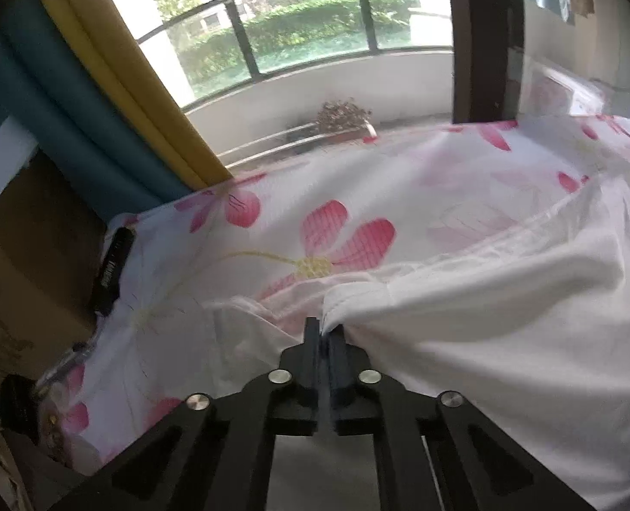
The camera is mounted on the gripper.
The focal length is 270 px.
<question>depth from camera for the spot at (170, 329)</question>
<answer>Roughly 14.4 cm</answer>
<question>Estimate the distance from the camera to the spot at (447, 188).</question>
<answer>Roughly 16.7 cm</answer>
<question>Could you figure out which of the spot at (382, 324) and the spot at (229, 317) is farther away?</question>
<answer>The spot at (229, 317)</answer>
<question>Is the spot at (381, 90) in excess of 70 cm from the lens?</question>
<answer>Yes</answer>
